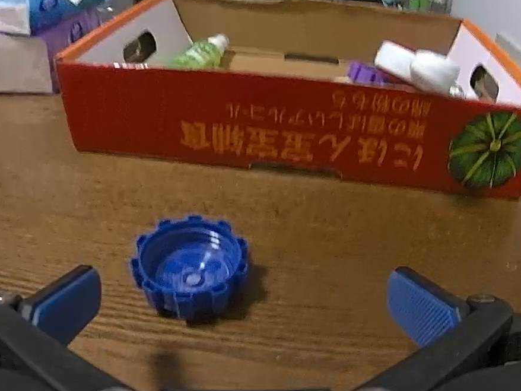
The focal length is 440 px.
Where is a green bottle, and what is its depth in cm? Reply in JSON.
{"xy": [199, 51], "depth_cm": 39.5}
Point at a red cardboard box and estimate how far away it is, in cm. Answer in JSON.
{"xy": [304, 142], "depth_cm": 27.0}
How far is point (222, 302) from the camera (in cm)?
18.6
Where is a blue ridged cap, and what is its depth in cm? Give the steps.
Position in the image: (189, 265)
Edge pixels: (134, 249), (244, 283)
Span in the image = √((244 - 134)² + (283 - 249)²) = 115 px
Actual span ≈ 5.4 cm
Distance from the camera = focal length × actual span / span in the image = 440 × 5.4 / 115 = 20.7 cm
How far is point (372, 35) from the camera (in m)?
0.442
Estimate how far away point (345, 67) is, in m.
0.457
